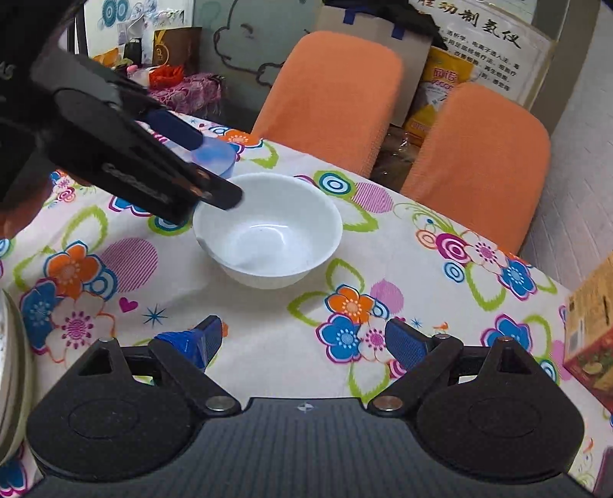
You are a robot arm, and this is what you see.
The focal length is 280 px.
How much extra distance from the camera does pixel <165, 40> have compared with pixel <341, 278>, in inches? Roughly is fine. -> 33 in
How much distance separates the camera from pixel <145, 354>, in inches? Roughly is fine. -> 3 in
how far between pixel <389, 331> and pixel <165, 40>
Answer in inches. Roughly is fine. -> 67 in
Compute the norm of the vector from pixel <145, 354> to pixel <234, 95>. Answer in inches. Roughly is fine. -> 66 in
